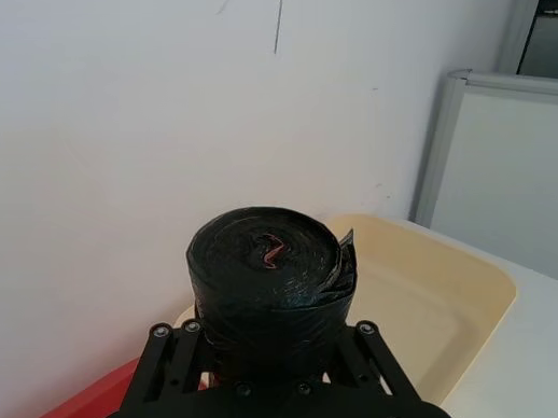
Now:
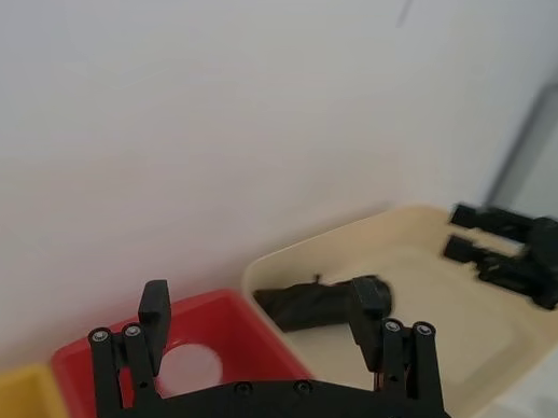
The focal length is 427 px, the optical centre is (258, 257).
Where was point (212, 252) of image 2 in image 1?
[137, 313]
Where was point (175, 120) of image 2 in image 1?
[55, 195]
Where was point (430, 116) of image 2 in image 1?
[333, 128]
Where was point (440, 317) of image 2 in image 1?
[384, 322]
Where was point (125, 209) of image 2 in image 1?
[24, 296]
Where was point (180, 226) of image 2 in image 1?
[93, 297]
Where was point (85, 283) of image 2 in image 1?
[0, 381]
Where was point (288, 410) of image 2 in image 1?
on the gripper
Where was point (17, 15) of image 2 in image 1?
out of view
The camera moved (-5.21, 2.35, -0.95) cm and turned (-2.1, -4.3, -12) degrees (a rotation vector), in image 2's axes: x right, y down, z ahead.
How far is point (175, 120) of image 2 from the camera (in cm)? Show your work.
Match in image 1: (55, 195)
Lens distortion: small
Corrected for the turn = (55, 195) rotated by (2.1, 4.3, 12) degrees = (110, 144)
Shift in x = 110 - 175 = -65 px
Pixels from centre = 110 - 258 = -148 px
Depth = (focal length · move right - pixels from centre · move ahead) / shift = (427 · (-5.21) - (-148) · (-0.95)) / (-65) = (-2224.67 - 140.6) / (-65) = -2365.27 / (-65) = 36.4 cm
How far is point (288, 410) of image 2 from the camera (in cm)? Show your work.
Match in image 1: it moves with the camera, so can't triangulate
Estimated depth ≈ 10.7 cm
